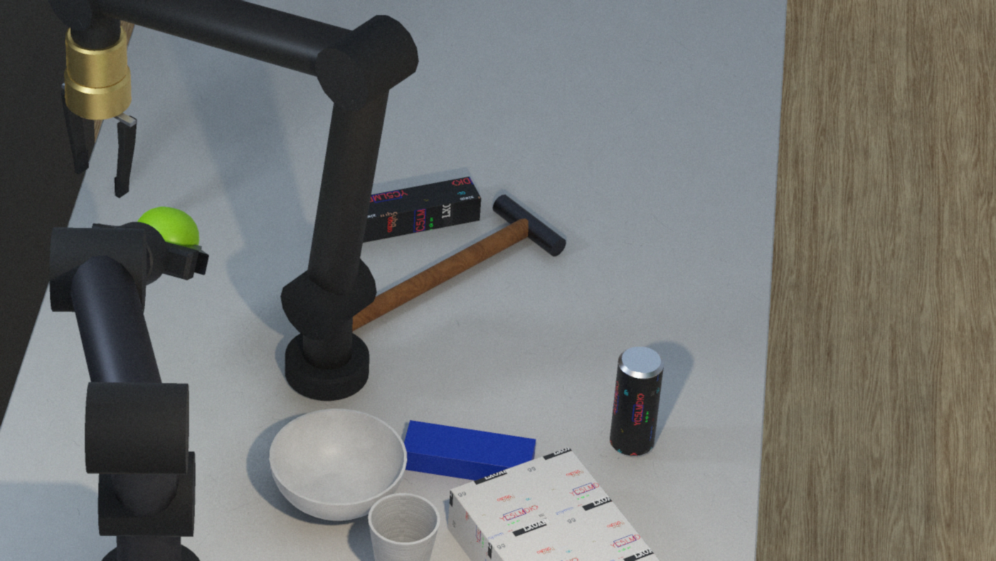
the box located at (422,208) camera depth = 3.80 m
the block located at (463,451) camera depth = 3.49 m
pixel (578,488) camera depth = 3.41 m
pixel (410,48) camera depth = 3.27 m
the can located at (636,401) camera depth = 3.48 m
